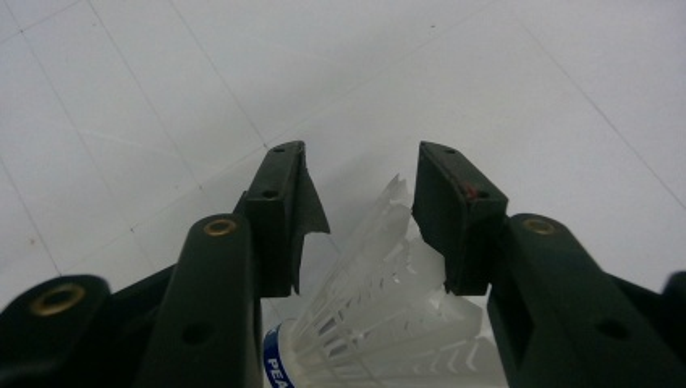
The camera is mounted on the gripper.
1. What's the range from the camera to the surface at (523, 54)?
0.150 meters
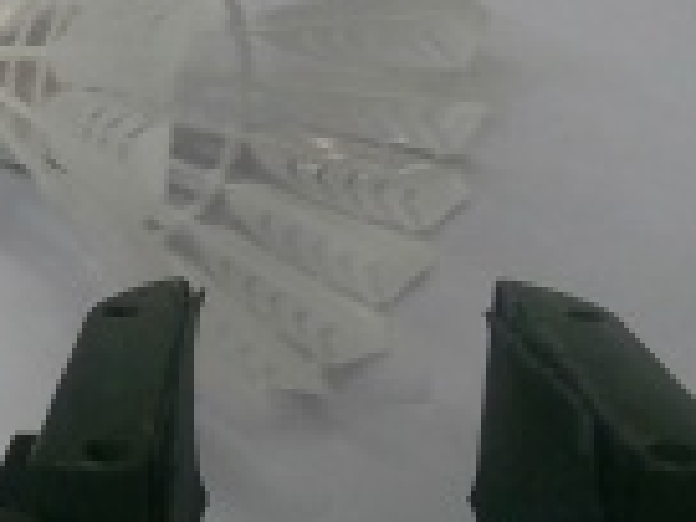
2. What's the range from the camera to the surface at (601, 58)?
0.167 meters
